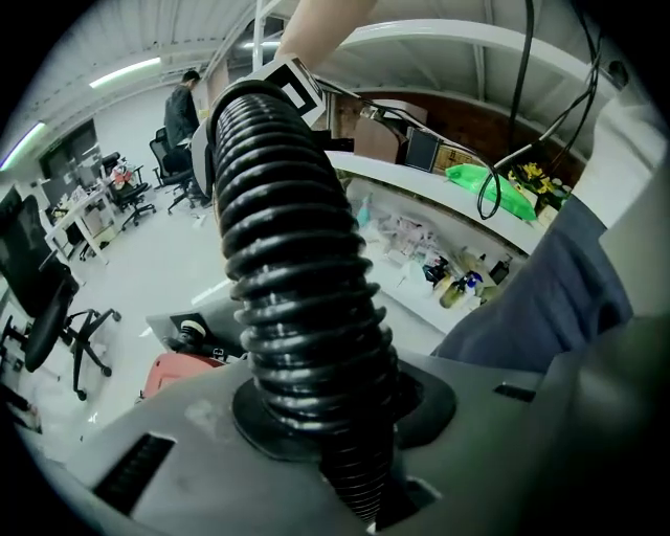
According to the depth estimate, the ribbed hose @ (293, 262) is 5.3 centimetres from the camera.
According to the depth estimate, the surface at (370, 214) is 89.9 centimetres from the camera.
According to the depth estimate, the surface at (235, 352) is 31.0 centimetres from the camera.
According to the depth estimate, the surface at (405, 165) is 41.8 centimetres from the camera.
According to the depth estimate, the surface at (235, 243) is 5.4 centimetres from the camera.
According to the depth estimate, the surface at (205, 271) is 84.1 centimetres from the camera.
